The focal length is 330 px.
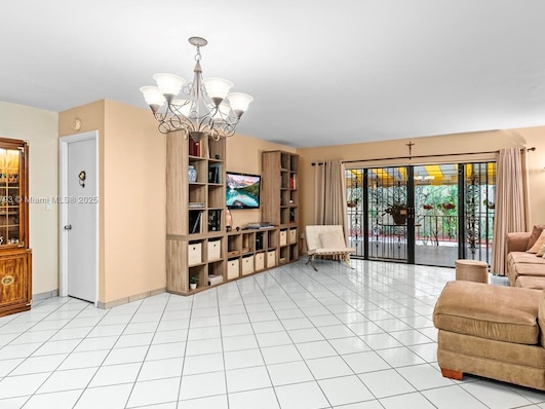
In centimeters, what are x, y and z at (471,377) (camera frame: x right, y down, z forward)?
(143, 124, 230)

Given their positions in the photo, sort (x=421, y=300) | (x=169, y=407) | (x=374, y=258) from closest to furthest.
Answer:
1. (x=169, y=407)
2. (x=421, y=300)
3. (x=374, y=258)

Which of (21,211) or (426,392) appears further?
(21,211)

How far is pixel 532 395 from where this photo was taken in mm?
2061

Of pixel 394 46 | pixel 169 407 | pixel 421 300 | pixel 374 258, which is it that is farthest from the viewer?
pixel 374 258

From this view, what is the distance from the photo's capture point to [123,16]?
2.21 metres

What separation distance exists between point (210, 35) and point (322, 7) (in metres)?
0.85

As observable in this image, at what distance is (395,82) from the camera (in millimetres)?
3317

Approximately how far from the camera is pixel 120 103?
4156 mm

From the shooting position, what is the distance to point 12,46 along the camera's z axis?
2697mm

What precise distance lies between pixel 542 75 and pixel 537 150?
2.75 metres

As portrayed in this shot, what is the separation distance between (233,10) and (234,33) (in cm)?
28

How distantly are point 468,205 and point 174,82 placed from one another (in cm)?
564

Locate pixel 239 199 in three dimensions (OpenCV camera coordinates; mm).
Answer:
(-569, -84, 5935)

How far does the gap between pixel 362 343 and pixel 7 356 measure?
2960 millimetres

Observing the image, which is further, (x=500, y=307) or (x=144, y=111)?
(x=144, y=111)

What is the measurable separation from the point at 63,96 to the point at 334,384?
4059mm

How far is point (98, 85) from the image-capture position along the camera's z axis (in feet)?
11.7

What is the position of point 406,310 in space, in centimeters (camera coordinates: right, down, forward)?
(154, 121, 370)

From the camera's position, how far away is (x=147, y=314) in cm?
379

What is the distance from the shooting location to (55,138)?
460 centimetres

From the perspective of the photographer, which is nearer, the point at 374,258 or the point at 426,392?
the point at 426,392

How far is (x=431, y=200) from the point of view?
6.32 meters
